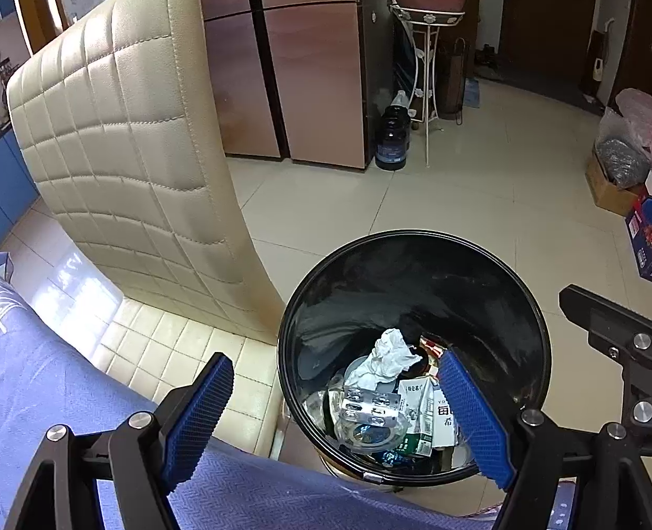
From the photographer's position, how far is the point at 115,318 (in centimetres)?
57.4

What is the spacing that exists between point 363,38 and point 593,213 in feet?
4.575

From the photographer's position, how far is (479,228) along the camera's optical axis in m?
1.222

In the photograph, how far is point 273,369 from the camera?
1.606 ft

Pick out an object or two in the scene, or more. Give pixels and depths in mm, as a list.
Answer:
- cream chair [124,132]: 237 mm
- black bin [414,279]: 343 mm

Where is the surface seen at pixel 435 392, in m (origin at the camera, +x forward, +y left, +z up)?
(0.376, -0.140, -0.164)

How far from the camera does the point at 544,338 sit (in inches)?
8.56

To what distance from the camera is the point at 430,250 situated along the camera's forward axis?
307mm

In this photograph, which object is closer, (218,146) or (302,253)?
(218,146)

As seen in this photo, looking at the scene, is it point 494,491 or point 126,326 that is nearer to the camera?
point 126,326

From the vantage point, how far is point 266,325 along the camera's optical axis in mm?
449

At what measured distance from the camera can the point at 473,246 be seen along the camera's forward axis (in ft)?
0.925

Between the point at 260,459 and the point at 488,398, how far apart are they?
156 millimetres

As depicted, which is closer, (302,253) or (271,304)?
(271,304)

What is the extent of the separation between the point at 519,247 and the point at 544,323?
43.20 inches

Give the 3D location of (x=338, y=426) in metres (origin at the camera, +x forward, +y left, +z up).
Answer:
(0.380, -0.015, -0.208)

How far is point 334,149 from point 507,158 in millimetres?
970

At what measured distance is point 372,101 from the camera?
1.330 metres
